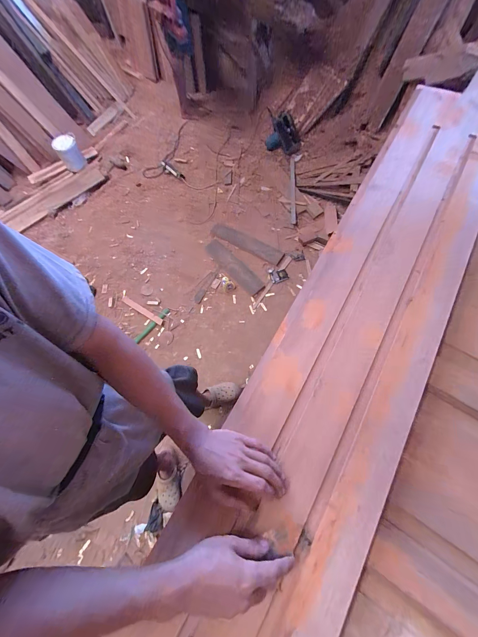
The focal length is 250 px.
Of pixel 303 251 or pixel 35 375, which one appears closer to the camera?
pixel 35 375

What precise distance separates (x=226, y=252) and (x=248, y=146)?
1272mm

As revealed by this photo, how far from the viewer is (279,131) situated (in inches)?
83.77

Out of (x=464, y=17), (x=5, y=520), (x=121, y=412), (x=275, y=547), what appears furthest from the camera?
(x=464, y=17)

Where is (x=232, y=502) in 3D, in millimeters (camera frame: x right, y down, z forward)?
(-10, 273, 373)

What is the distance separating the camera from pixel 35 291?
0.850ft

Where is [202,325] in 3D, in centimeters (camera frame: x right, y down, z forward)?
(-23.7, 4.4, 161.6)

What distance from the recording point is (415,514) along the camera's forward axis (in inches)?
15.72

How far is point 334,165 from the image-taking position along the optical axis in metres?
1.91

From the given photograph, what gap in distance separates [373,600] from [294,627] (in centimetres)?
12.4

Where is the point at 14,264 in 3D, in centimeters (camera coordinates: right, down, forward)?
(-21.6, -5.2, 24.2)

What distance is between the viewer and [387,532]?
1.280ft

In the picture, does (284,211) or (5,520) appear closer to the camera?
(5,520)

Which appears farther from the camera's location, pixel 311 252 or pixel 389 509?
pixel 311 252

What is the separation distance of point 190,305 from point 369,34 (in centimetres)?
236.3

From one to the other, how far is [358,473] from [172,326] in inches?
54.55

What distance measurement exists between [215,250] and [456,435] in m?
1.64

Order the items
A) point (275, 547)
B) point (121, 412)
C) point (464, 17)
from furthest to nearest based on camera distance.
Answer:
point (464, 17) > point (121, 412) > point (275, 547)

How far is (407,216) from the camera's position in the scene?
1.917ft

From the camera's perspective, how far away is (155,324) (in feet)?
5.35

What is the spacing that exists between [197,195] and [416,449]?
2097 mm

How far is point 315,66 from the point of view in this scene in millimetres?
1949

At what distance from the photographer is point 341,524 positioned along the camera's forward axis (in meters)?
0.37
